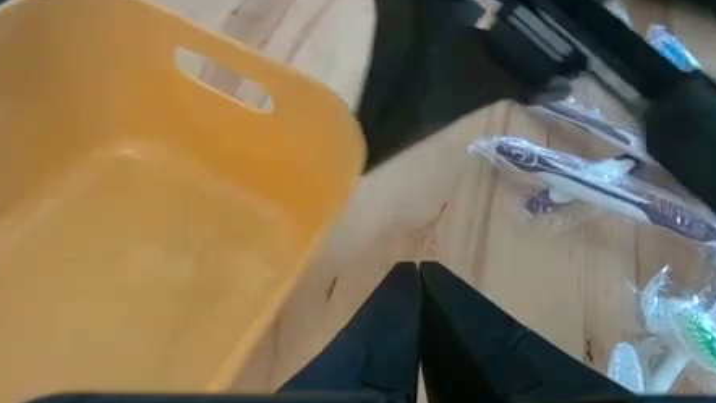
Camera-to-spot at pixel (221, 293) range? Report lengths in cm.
About 22.6 centimeters.
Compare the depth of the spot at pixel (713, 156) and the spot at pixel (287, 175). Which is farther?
The spot at pixel (287, 175).
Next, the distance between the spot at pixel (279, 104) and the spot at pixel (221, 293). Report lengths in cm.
About 8.5 centimeters.
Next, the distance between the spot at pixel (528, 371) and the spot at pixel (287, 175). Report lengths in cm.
About 17.9 centimeters.
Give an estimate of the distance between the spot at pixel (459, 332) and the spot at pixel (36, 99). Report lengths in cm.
About 21.1 centimeters.
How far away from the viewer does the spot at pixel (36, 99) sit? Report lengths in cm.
About 21.6 centimeters.
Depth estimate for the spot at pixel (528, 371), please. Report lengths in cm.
About 6.2 centimeters.
